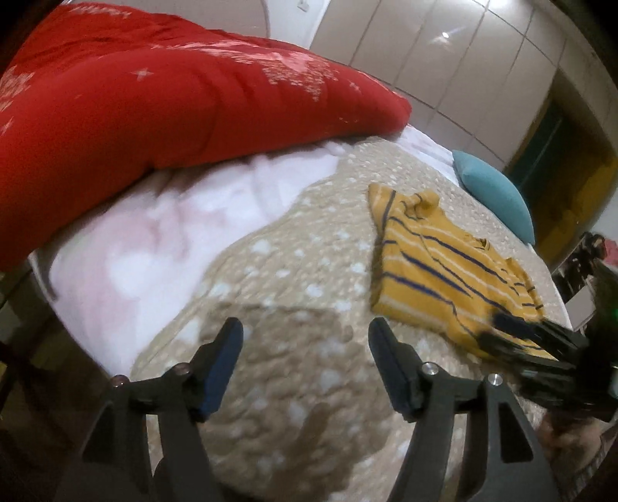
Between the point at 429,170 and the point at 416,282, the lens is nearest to the point at 416,282.
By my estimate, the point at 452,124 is 155.3 centimetres from the camera.
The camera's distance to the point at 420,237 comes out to 23.4 centimetres.
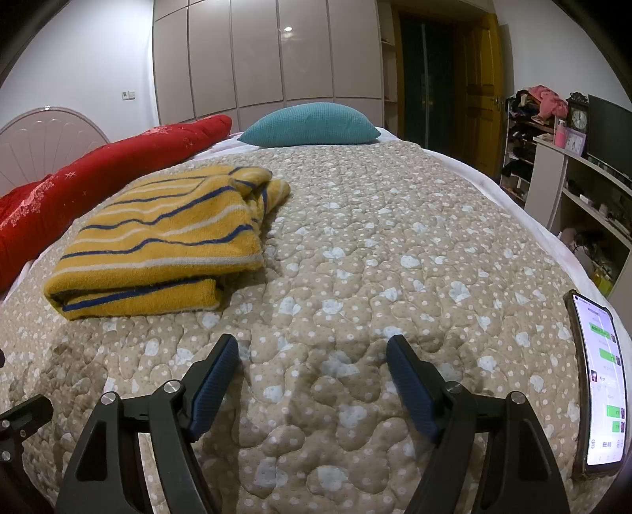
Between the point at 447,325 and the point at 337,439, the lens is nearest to the point at 337,439.
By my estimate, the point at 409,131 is 251.7 centimetres from the camera.
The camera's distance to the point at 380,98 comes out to 164.2 centimetres.
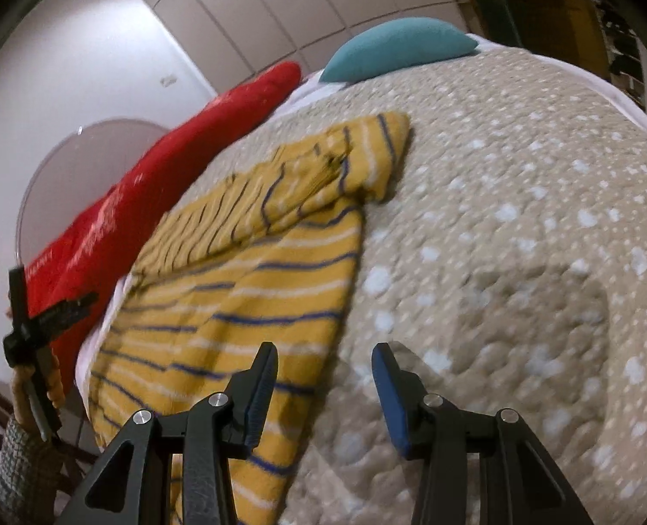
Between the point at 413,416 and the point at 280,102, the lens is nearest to the point at 413,416.
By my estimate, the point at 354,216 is 18.6 centimetres from the camera.
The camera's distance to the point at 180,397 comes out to 15.3 centimetres.
